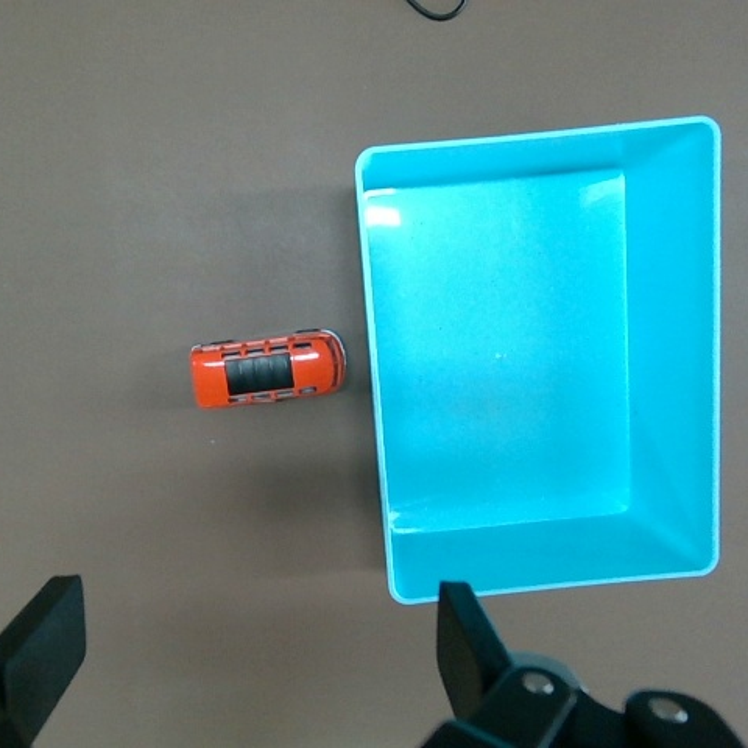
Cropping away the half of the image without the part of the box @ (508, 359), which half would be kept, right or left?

Right.

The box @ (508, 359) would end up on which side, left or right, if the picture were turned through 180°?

Left.

